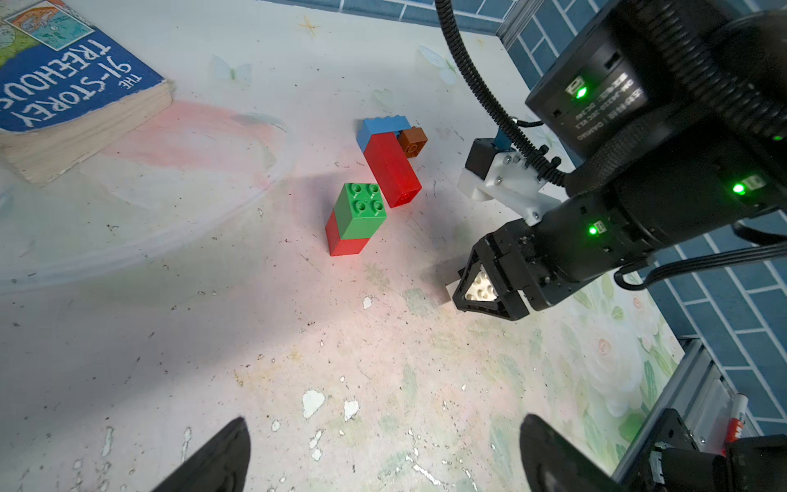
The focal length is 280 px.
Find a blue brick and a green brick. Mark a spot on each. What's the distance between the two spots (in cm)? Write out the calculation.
Blue brick: pixel (394, 124), depth ≈ 34.2 cm
Green brick: pixel (359, 209), depth ≈ 22.4 cm
Gap across the image ≈ 12.5 cm
Depth gap = 34.2 - 22.4 = 11.8 cm
Total distance = √(gap across the image² + depth gap²) = √(12.5² + 11.8²) = 17.2 cm
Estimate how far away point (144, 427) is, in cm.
19.2
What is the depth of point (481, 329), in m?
0.333
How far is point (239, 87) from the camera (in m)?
0.310
